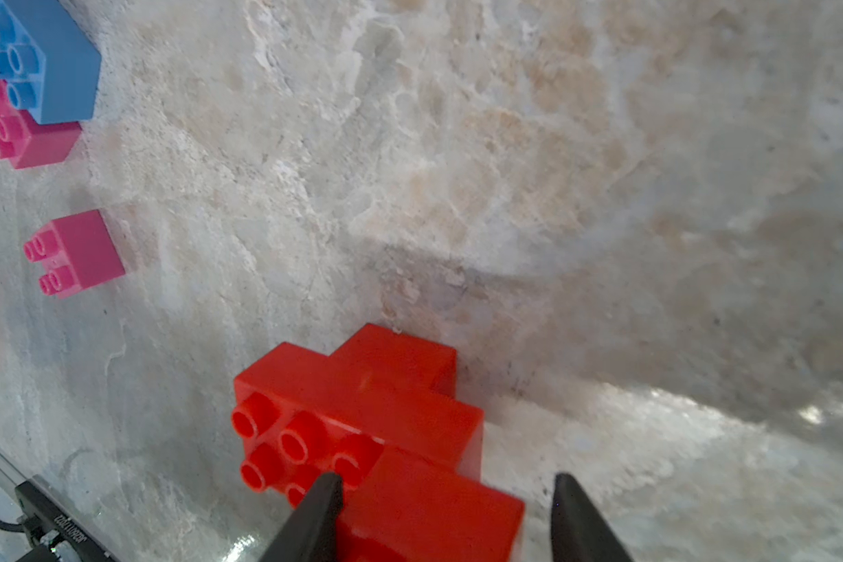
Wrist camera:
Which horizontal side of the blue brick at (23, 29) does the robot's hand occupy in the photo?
Right.
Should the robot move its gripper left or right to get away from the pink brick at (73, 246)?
Right.
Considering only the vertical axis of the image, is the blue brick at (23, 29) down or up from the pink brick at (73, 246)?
Up.
